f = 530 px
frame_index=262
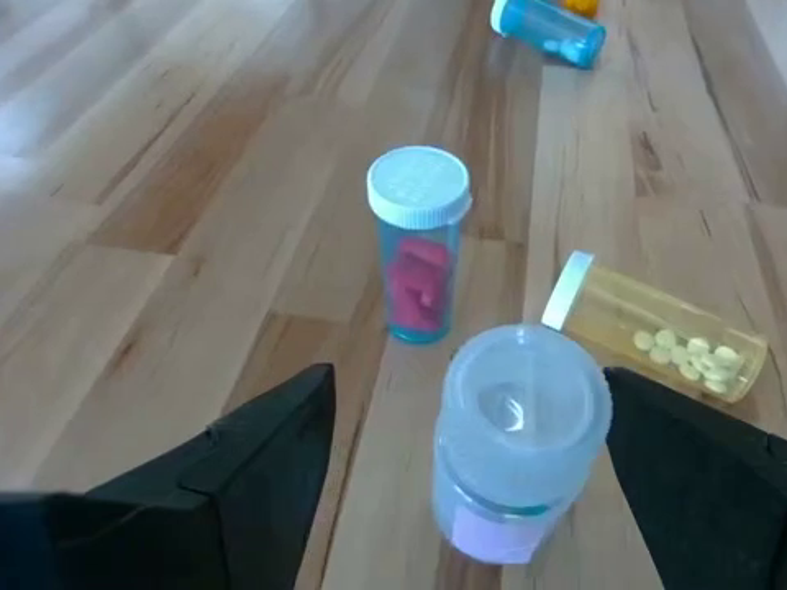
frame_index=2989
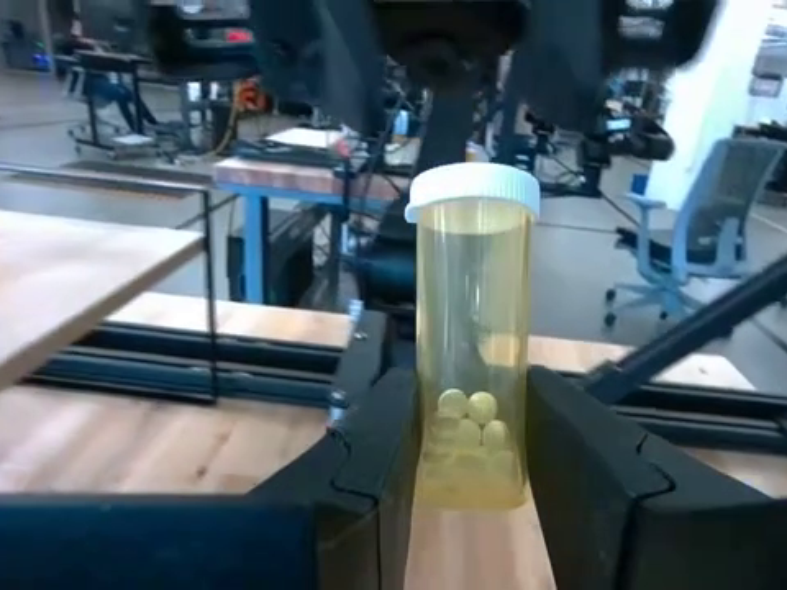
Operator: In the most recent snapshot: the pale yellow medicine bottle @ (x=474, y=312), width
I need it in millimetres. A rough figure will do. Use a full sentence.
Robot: The real width of the pale yellow medicine bottle @ (x=474, y=312) is roughly 22 mm.
